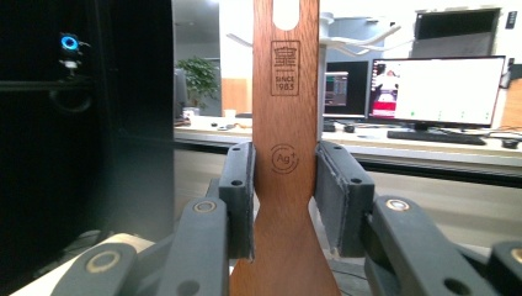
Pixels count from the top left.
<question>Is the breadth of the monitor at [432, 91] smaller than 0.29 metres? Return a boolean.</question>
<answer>false</answer>
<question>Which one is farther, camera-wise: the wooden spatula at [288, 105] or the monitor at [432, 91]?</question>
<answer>The monitor is farther.</answer>
